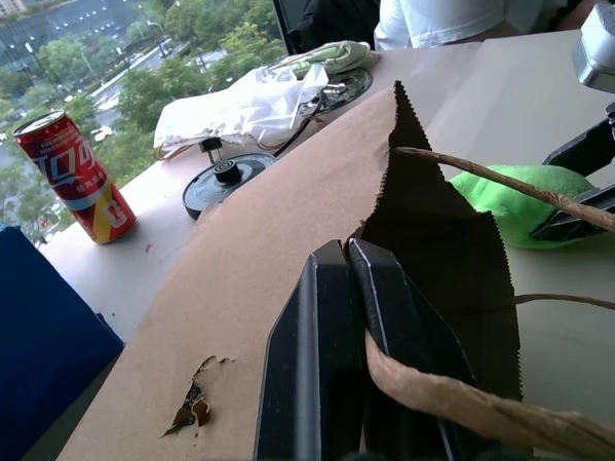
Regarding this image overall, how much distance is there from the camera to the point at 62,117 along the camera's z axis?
1.291 feet

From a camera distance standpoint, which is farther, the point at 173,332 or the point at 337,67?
the point at 337,67

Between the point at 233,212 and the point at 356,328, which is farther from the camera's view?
the point at 233,212

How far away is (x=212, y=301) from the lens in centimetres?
14.7

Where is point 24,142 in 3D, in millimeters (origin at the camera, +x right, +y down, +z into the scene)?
(-267, -84, 381)

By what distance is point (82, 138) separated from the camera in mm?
417

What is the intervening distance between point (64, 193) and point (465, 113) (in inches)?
16.85

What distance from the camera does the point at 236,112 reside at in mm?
526

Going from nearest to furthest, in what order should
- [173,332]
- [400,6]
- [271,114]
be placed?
1. [173,332]
2. [271,114]
3. [400,6]

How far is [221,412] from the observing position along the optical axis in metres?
0.108

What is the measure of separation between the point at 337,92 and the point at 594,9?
0.406 meters

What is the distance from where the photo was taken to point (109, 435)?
13.9cm

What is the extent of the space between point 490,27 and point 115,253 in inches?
28.16

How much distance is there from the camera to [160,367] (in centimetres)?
14.3

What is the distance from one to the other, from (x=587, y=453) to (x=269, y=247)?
0.104 m

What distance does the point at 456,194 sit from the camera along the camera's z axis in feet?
0.517

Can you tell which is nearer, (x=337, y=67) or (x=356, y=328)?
(x=356, y=328)

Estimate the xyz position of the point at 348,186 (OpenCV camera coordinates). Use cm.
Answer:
(1.3, -1.4, 12.9)

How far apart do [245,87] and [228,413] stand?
0.529m

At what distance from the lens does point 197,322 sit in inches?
5.65

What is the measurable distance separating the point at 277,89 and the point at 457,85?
0.229 metres

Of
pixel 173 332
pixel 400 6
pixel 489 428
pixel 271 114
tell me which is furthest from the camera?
pixel 400 6

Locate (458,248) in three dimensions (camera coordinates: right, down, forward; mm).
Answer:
(63, 8, 166)
